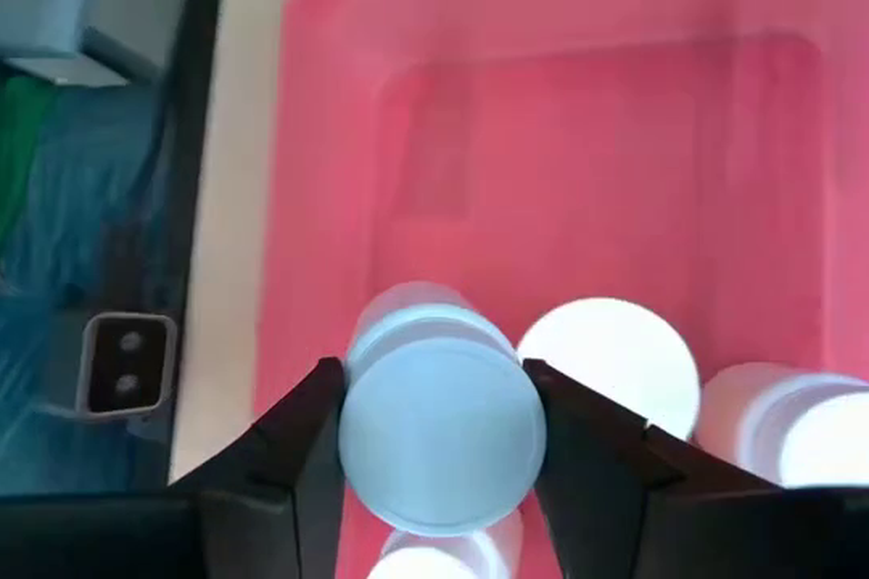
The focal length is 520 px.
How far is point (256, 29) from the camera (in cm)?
25.6
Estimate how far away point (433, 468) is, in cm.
8.8
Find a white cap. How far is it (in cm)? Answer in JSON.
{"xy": [599, 338], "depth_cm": 12.9}
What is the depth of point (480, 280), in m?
0.21
